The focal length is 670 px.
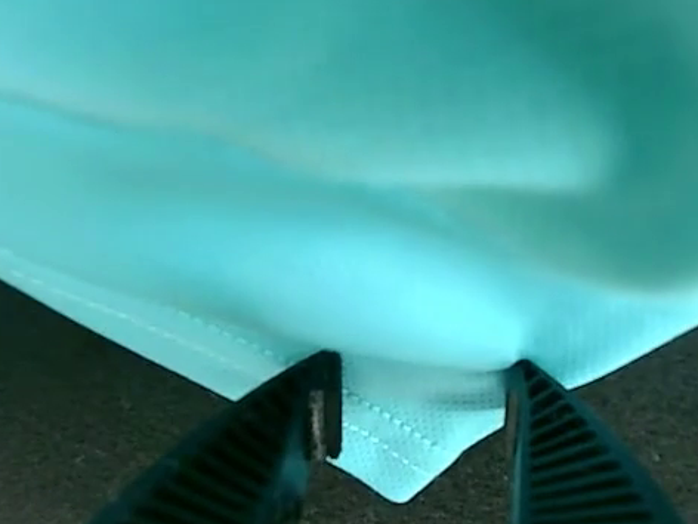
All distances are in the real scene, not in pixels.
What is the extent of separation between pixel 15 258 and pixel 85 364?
0.088 feet

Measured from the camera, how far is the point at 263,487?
94mm

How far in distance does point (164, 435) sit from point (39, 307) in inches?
1.63

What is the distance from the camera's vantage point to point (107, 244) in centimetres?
11.6

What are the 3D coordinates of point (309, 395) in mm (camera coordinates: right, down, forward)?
(-7, 23, 114)

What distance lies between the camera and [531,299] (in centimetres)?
11.2

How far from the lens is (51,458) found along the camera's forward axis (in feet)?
0.53

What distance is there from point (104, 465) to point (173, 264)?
7.0 cm

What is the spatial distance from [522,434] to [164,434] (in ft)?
0.27

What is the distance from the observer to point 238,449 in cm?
10.0

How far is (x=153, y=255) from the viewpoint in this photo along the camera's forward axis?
0.384ft

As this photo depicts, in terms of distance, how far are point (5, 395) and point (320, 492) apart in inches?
2.85

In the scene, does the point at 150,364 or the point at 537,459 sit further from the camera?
the point at 150,364

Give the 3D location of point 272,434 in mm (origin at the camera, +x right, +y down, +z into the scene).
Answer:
(-12, 27, 104)

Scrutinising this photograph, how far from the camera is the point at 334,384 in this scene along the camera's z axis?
0.395ft

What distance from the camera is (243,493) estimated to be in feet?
0.30

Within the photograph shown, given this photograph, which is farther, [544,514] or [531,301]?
[531,301]

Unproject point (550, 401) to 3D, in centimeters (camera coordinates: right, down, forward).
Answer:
(3.3, 2.3, 10.8)

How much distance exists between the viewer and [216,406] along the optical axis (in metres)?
0.14

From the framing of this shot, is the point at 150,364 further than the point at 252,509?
Yes
